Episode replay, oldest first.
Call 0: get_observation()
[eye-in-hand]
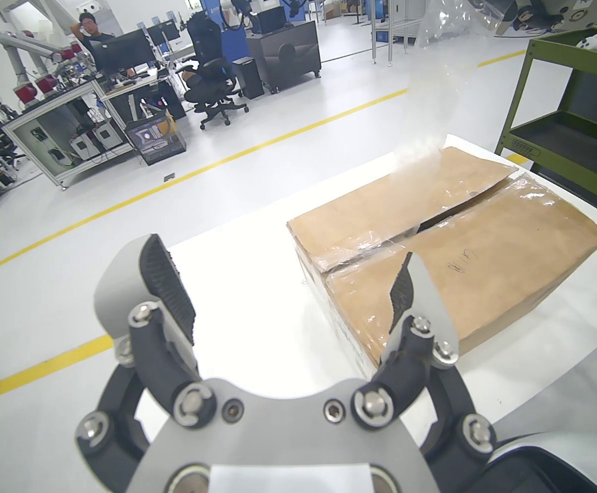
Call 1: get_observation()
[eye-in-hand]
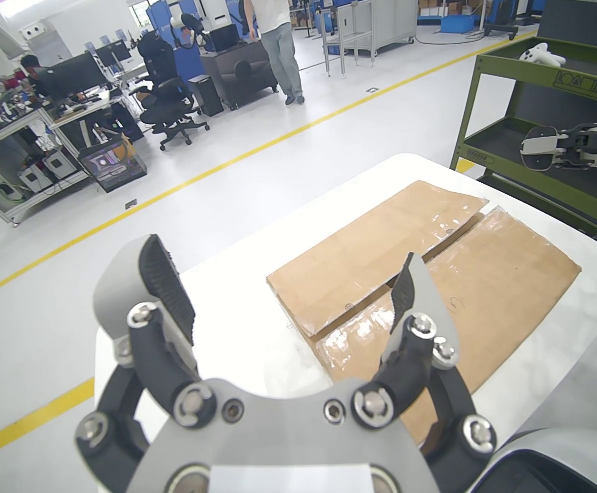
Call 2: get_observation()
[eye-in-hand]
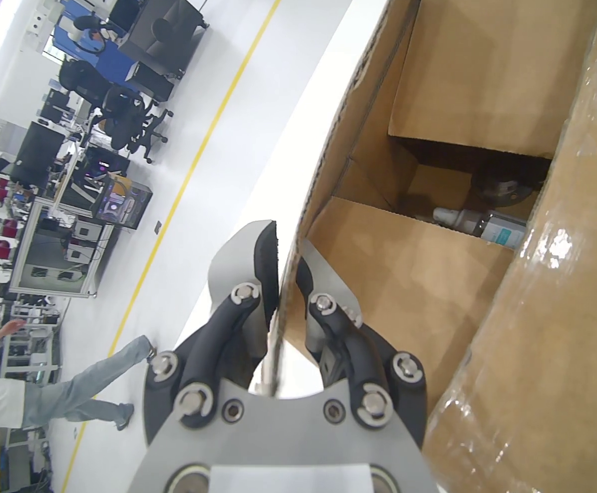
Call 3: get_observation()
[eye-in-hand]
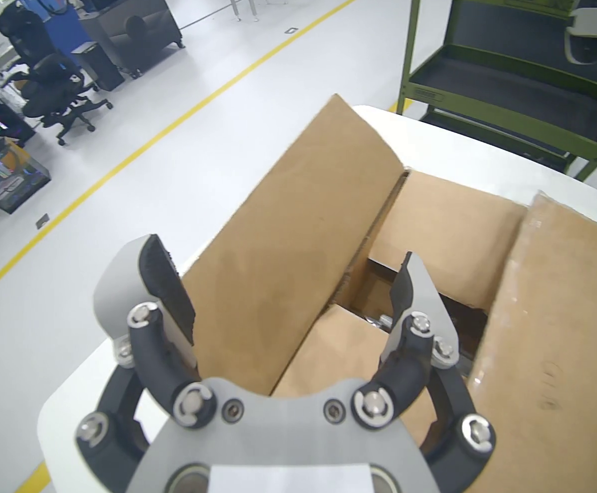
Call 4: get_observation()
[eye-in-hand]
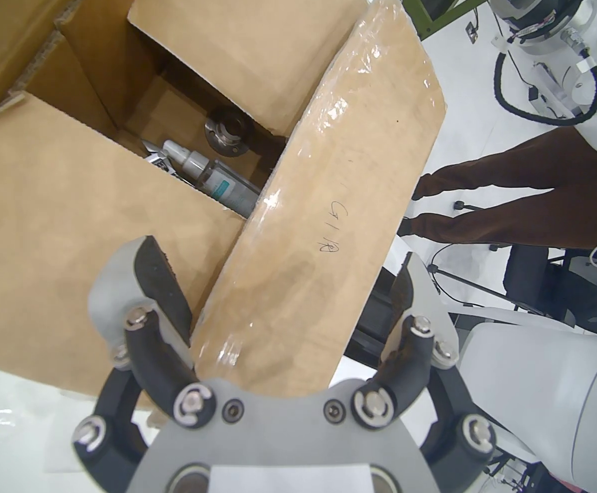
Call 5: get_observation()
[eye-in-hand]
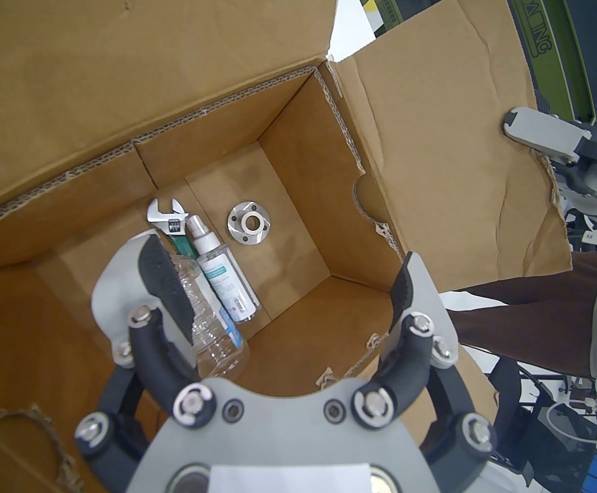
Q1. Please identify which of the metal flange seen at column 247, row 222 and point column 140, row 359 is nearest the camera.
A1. point column 140, row 359

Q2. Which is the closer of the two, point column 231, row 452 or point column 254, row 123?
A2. point column 231, row 452

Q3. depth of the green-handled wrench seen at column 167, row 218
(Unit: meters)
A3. 0.25

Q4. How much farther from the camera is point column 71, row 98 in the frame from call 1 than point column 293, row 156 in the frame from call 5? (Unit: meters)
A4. 1.97

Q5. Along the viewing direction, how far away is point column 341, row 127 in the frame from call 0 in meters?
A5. 2.20

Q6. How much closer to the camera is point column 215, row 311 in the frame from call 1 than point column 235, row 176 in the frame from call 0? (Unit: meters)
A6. 1.53

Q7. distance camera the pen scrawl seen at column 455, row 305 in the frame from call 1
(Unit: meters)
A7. 0.27

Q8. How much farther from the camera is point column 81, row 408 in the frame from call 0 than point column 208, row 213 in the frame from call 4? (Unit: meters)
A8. 0.84

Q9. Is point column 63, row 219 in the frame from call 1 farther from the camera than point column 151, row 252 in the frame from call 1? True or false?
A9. True.

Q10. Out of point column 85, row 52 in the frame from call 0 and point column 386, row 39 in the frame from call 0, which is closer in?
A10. point column 85, row 52 in the frame from call 0

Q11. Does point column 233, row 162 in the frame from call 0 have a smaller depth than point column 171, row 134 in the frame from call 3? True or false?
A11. False.

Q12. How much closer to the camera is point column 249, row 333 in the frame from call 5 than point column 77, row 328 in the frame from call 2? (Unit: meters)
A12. 2.68

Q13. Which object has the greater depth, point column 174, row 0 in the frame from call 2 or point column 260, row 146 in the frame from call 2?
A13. point column 174, row 0 in the frame from call 2

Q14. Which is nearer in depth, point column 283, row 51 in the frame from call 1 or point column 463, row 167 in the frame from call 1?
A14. point column 463, row 167 in the frame from call 1

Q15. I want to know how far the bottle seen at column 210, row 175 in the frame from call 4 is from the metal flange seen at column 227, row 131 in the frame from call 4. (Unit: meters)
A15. 0.07

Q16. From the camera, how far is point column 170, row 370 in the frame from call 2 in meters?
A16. 0.07

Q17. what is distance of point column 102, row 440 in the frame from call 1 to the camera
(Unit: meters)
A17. 0.06

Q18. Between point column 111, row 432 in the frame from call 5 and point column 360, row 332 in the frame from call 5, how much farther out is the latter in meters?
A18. 0.19

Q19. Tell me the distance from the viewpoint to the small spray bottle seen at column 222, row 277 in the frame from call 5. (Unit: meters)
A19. 0.26

